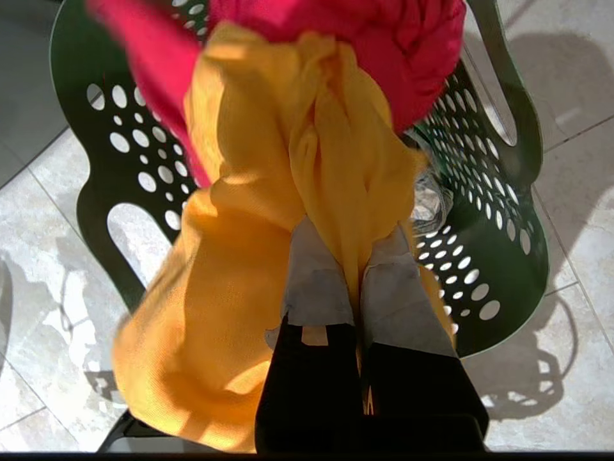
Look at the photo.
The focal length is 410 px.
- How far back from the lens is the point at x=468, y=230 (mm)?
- ~455 mm
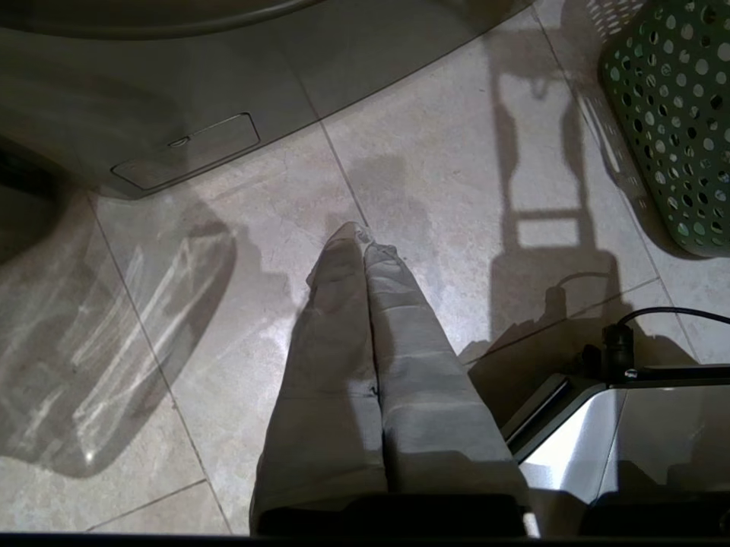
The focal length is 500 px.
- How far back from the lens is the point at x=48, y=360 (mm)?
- ~650 mm
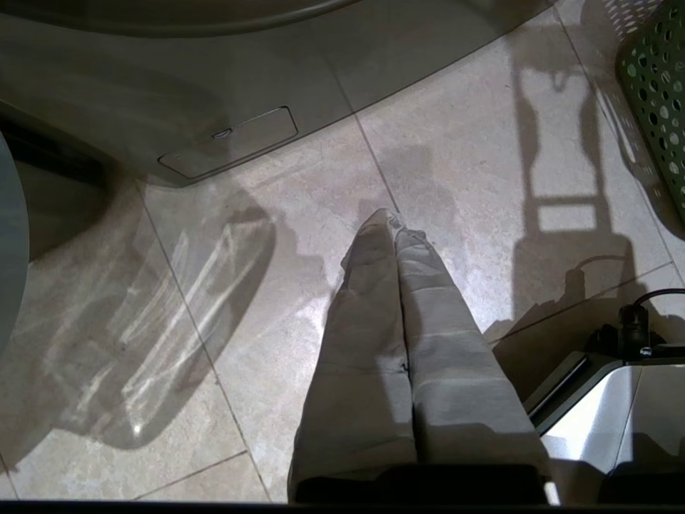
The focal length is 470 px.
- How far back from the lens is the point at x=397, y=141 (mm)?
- ~694 mm
